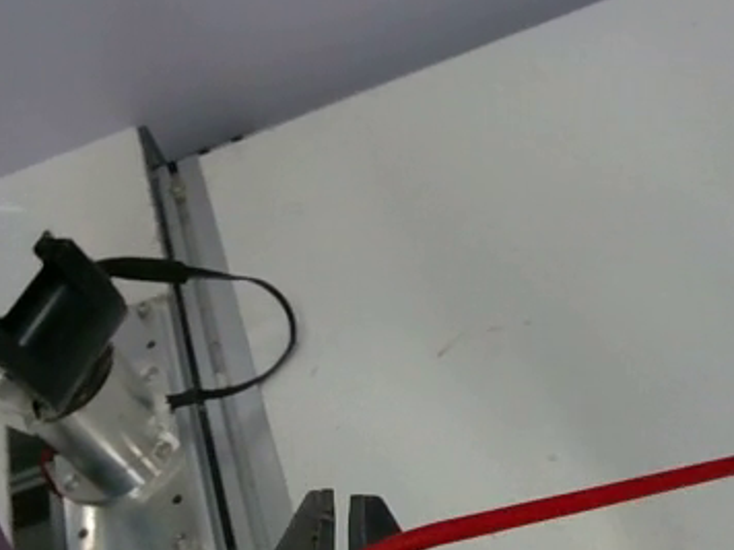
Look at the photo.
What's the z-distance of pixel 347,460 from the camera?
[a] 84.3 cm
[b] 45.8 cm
b
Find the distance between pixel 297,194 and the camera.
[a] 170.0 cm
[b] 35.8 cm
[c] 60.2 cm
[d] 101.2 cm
c
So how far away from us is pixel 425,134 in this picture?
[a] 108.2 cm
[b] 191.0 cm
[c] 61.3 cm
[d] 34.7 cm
c
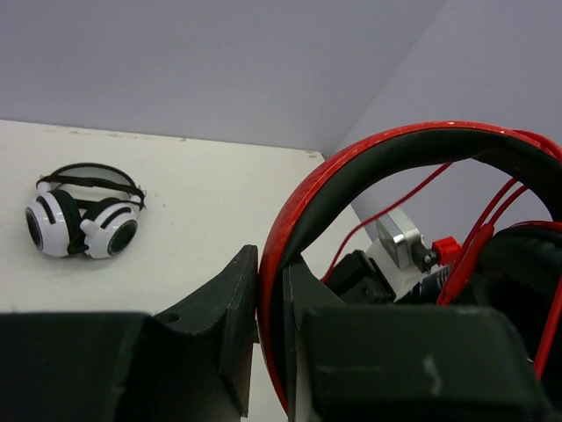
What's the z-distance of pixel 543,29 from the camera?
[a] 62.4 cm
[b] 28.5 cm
a
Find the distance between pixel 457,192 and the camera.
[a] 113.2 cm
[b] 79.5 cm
b
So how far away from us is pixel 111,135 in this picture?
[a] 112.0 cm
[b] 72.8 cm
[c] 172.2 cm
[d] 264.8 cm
b
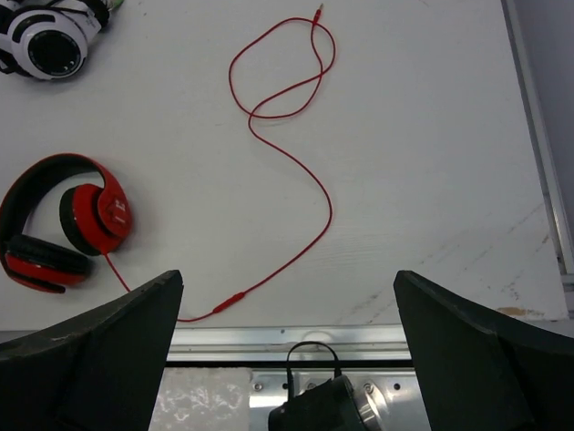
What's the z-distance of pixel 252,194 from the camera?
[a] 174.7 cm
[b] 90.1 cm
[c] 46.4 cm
c
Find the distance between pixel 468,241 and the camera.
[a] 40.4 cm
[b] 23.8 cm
a
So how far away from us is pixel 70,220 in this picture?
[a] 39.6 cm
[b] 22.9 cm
a
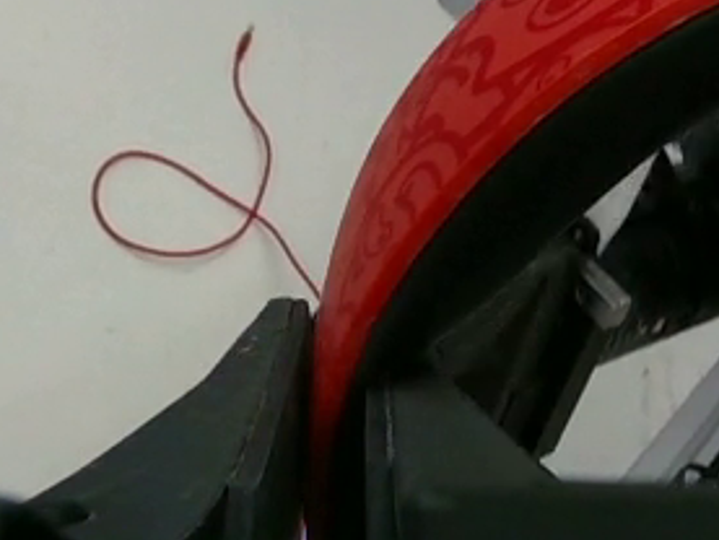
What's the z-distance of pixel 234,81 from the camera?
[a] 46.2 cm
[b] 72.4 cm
b
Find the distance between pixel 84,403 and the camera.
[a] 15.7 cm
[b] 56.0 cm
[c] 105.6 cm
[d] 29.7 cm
b
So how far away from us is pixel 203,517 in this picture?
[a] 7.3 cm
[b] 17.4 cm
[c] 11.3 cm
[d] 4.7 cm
a
